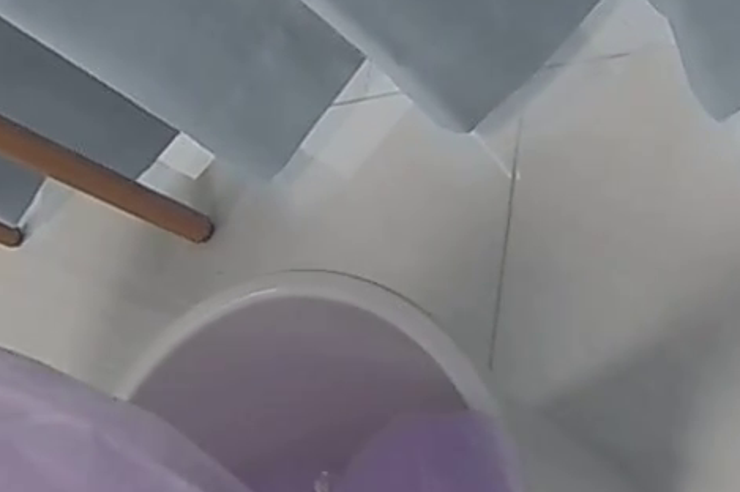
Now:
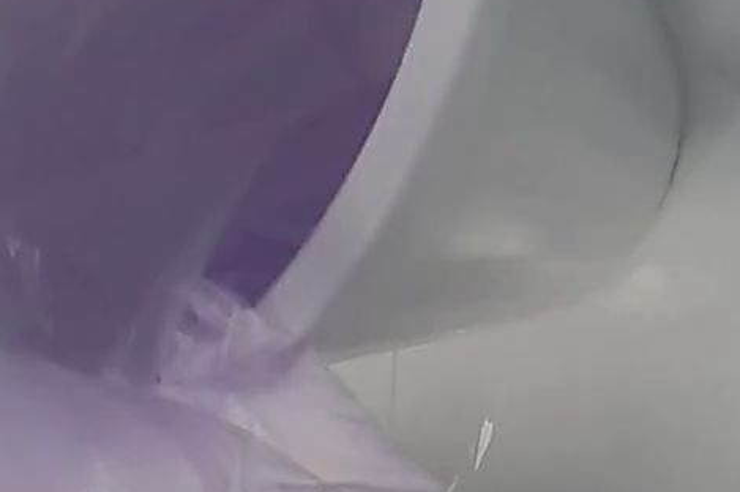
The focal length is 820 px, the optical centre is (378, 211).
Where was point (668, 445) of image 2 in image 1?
out of view
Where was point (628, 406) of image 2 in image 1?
out of view
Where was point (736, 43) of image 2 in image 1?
out of view
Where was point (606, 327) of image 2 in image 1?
out of view
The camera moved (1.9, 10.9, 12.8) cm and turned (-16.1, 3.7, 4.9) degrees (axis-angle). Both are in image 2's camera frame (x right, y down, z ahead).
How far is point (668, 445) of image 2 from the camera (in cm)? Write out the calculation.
Same point in image 1: out of view, so can't triangulate
Estimated depth ≈ 30.7 cm
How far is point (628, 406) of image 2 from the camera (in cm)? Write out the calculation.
Same point in image 1: out of view, so can't triangulate
Estimated depth ≈ 31.8 cm
